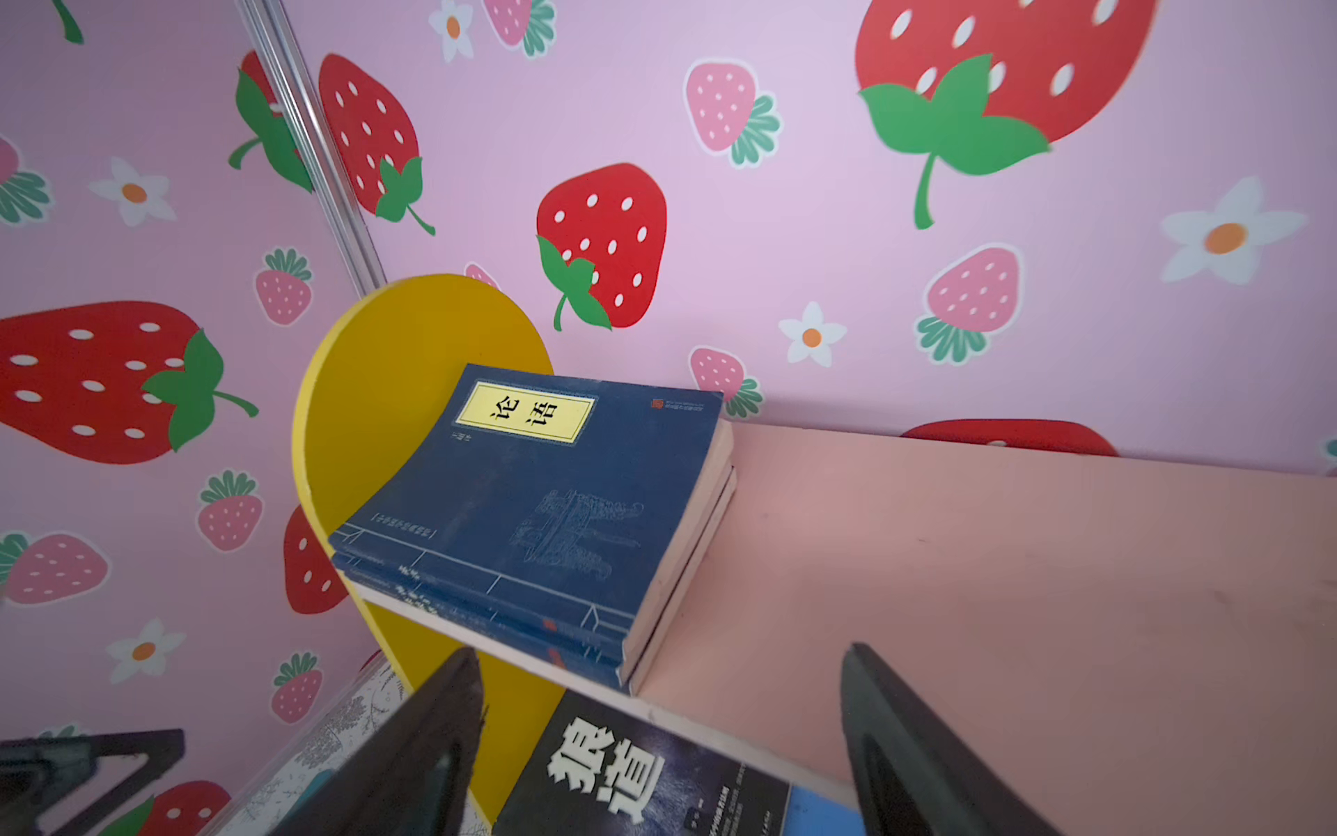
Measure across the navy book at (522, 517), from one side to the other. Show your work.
Actual span ≈ 13.3 cm
Edge pixels: (485, 611), (578, 378)
Span in pixels = √((578 - 485)² + (611 - 378)²) = 251 px
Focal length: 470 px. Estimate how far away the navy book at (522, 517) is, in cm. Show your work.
Depth = focal length × actual span / span in pixels = 470 × 13.3 / 251 = 24.9 cm
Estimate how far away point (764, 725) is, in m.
0.163
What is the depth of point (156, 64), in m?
0.516
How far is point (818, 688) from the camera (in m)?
0.171
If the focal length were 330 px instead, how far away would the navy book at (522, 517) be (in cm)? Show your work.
Depth = focal length × actual span / span in pixels = 330 × 13.3 / 251 = 17.5 cm
